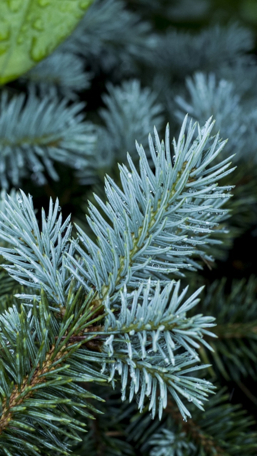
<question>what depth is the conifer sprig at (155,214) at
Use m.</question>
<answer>It's roughly 0.294 m from the lens.</answer>
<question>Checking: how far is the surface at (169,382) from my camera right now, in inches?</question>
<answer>The depth is 11.3 in.</answer>
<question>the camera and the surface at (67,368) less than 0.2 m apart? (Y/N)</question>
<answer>N</answer>
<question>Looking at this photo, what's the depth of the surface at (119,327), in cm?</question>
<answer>Looks like 28.2 cm.</answer>
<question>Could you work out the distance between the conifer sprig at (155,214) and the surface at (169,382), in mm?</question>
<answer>roughly 77 mm</answer>
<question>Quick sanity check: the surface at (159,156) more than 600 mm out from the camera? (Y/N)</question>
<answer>N</answer>
